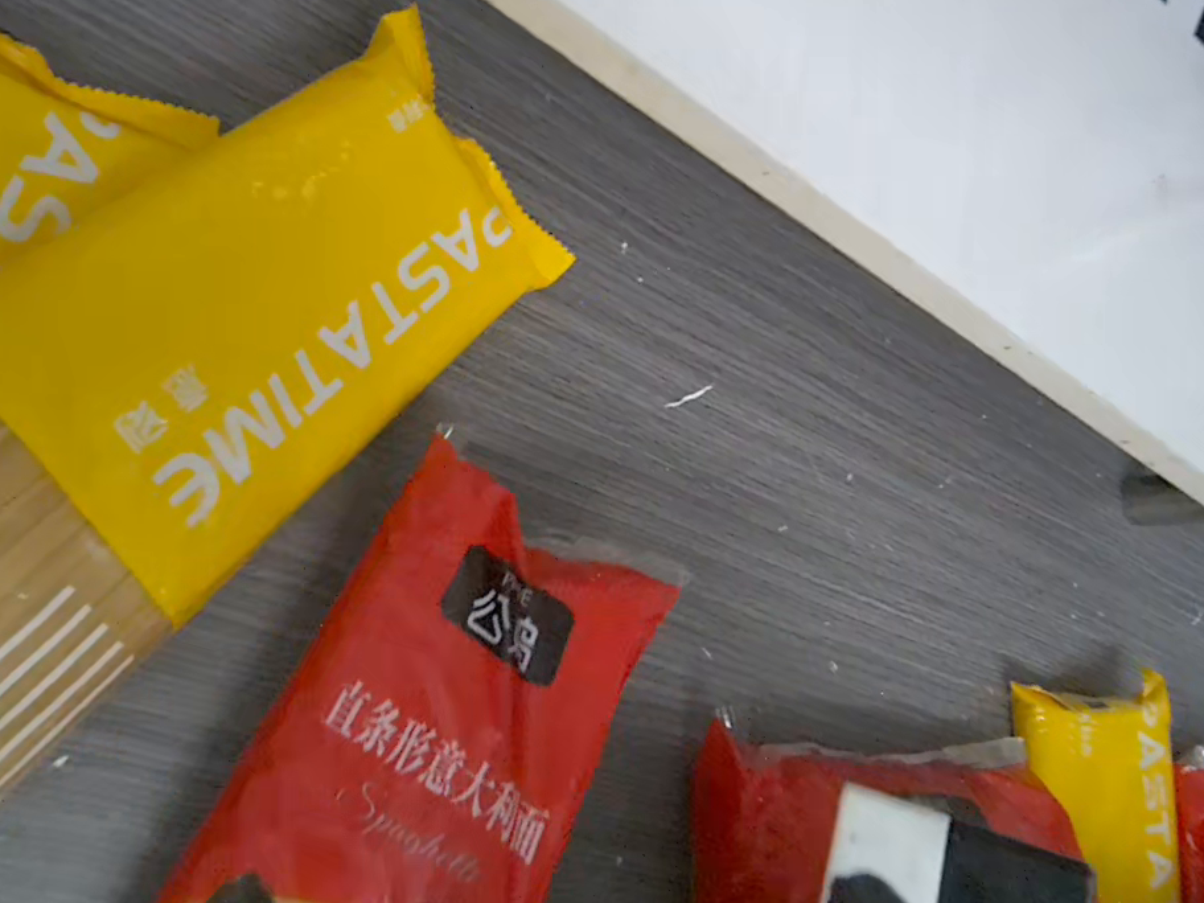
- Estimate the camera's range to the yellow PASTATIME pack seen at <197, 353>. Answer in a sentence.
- The yellow PASTATIME pack seen at <197, 353> has a depth from the camera of 208 millimetres.
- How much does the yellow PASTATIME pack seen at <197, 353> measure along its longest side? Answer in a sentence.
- The longest side of the yellow PASTATIME pack seen at <197, 353> is approximately 135 millimetres.
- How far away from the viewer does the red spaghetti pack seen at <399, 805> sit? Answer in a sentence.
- The camera depth at the red spaghetti pack seen at <399, 805> is 213 millimetres.
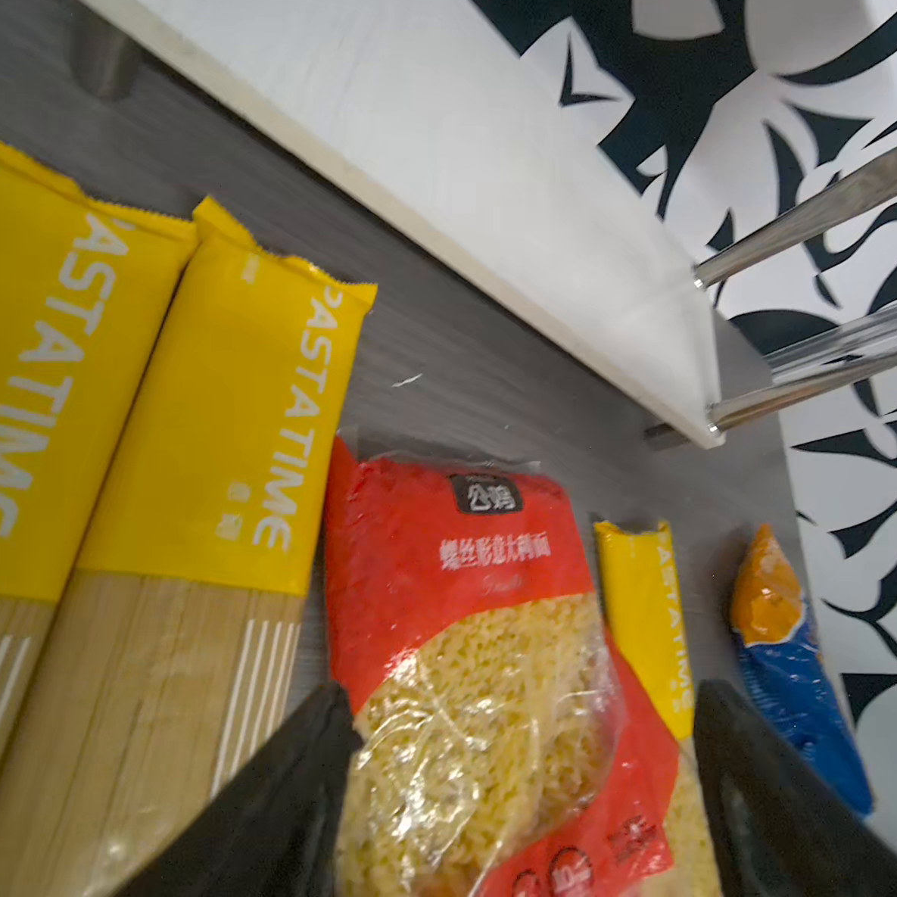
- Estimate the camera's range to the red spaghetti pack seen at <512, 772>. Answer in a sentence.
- The red spaghetti pack seen at <512, 772> has a depth from the camera of 238 millimetres.
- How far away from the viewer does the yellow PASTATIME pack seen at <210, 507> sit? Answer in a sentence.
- The camera depth at the yellow PASTATIME pack seen at <210, 507> is 193 millimetres.
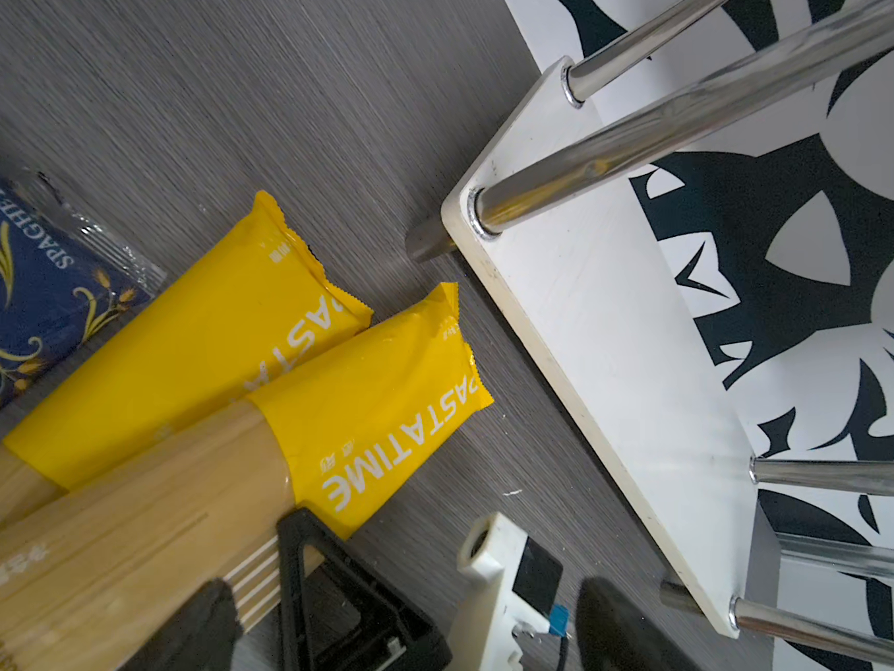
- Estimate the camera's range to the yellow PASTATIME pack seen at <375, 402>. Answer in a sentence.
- The yellow PASTATIME pack seen at <375, 402> has a depth from the camera of 232 millimetres.
